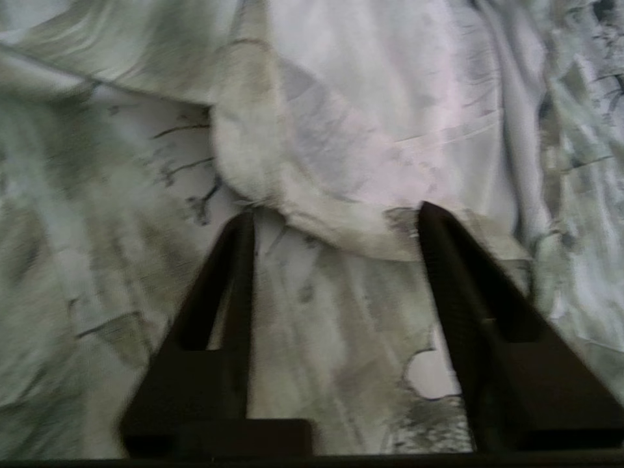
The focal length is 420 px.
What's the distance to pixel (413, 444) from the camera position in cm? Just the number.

17.0

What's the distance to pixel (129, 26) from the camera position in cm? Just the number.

13.4

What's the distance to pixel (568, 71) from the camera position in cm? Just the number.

29.0

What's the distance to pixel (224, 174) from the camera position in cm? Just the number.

13.9

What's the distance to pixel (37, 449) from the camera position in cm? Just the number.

11.6

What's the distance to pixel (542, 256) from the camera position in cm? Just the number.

22.3

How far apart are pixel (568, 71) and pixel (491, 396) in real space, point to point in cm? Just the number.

28.9

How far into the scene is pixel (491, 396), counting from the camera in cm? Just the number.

8.2

